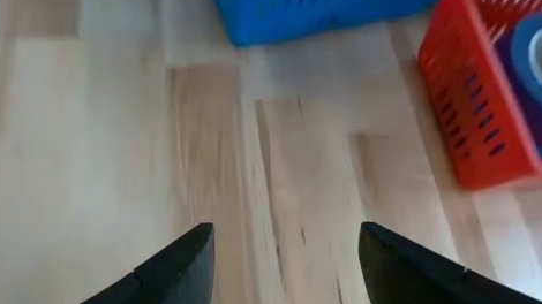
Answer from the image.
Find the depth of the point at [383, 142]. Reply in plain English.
In camera coordinates, the point at [383, 142] has a depth of 20.3 cm.

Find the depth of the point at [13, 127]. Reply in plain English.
In camera coordinates, the point at [13, 127] has a depth of 16.9 cm.

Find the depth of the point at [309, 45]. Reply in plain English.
In camera coordinates, the point at [309, 45] has a depth of 22.1 cm.

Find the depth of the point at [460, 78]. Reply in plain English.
In camera coordinates, the point at [460, 78] has a depth of 18.6 cm.

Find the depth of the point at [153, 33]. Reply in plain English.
In camera coordinates, the point at [153, 33] has a depth of 20.4 cm.

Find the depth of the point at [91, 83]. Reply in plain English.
In camera coordinates, the point at [91, 83] has a depth of 18.5 cm.

